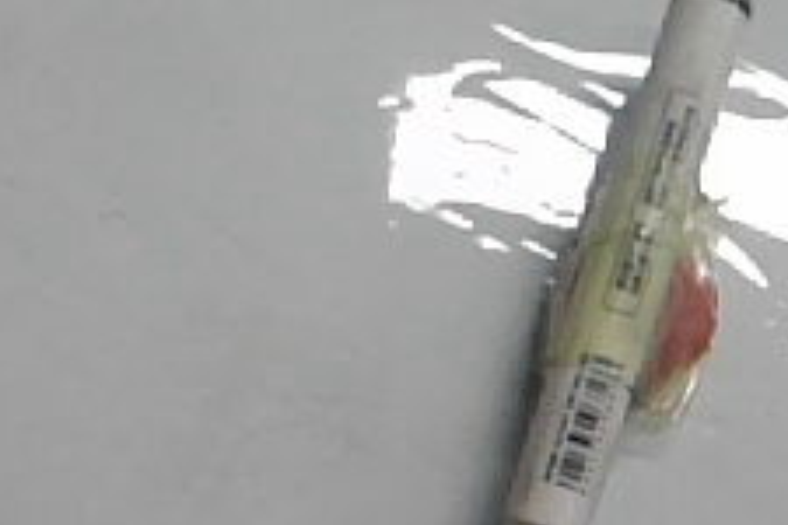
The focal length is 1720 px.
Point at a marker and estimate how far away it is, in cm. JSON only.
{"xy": [635, 274], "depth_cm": 29.7}
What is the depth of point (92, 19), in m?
0.33
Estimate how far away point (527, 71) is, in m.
0.34
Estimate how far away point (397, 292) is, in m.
0.32
